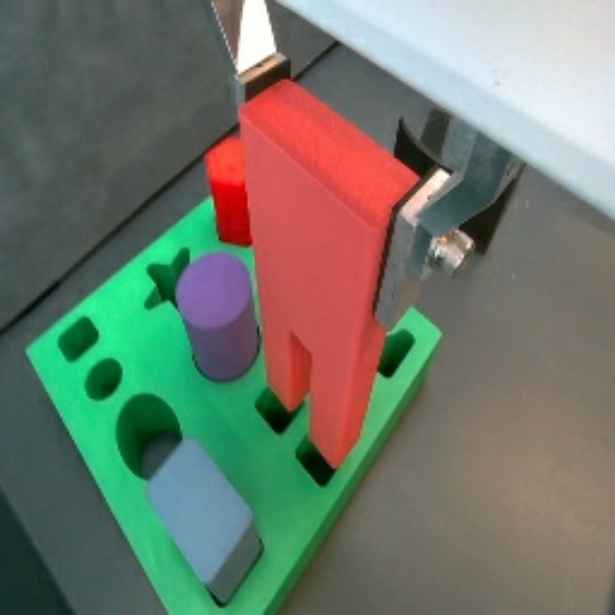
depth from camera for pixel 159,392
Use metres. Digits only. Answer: 0.270
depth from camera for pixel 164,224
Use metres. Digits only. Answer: 0.420
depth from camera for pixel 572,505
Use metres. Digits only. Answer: 0.280
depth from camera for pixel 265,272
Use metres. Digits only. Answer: 0.181
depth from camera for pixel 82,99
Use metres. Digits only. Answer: 0.393
